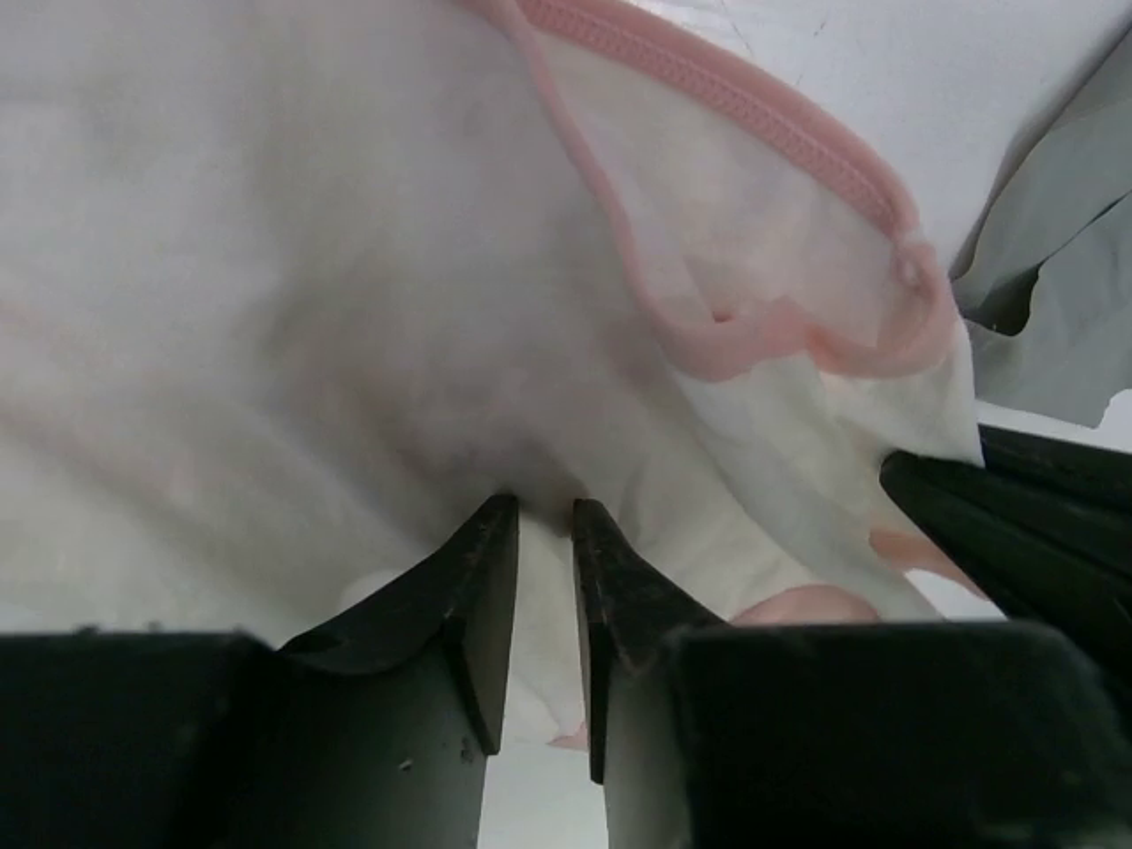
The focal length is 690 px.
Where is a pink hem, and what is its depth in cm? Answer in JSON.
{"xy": [713, 352], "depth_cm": 10.5}
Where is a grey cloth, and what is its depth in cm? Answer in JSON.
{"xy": [1044, 296], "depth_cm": 19.6}
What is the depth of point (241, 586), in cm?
13.7
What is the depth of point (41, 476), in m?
0.111
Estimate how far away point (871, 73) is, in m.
0.144
